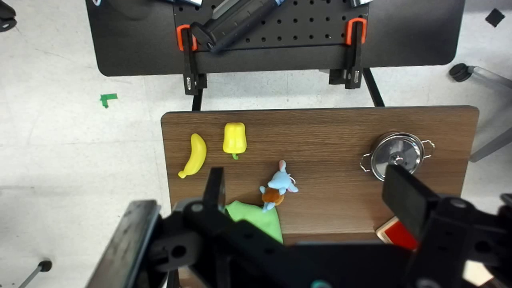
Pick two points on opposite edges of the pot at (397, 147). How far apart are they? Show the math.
Real span ≈ 10.5 cm
Opposite edges: (374, 174), (416, 136)
Span in pixels = √((416 − 374)² + (174 − 136)²) = 57 px
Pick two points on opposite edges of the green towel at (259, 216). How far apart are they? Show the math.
Real span ≈ 12.1 cm
Opposite edges: (230, 203), (280, 226)
Span in pixels = √((280 − 230)² + (226 − 203)²) = 55 px
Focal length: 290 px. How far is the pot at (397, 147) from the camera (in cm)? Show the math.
Distance from the camera = focal length × real span / span in pixels = 290 × 10.5 / 57 = 53.4 cm
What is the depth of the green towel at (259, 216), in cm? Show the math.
Distance from the camera = focal length × real span / span in pixels = 290 × 12.1 / 55 = 63.8 cm
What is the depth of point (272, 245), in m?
0.09
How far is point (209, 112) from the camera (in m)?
0.57
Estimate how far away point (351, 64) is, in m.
0.46
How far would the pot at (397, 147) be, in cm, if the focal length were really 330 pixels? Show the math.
Distance from the camera = focal length × real span / span in pixels = 330 × 10.5 / 57 = 60.8 cm
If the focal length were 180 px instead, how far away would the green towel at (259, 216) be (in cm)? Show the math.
Distance from the camera = focal length × real span / span in pixels = 180 × 12.1 / 55 = 39.6 cm
